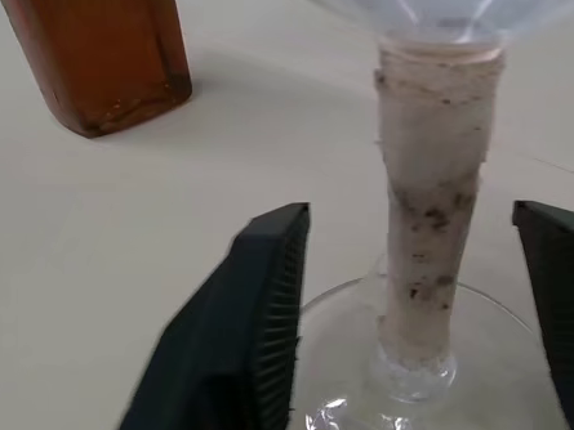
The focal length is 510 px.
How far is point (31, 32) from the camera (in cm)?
19.1
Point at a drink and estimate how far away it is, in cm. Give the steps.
Location: (93, 16)
Opposite edges: (24, 50), (177, 18)
Size in the image = sqrt((177 - 24)^2 + (50 - 18)^2) = 156 px
Real size ≈ 6.0 cm
Distance from the camera = focal length * real size / size in the image = 510 * 6.0 / 156 = 19.6 cm
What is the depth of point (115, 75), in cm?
20.5
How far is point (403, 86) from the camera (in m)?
0.070
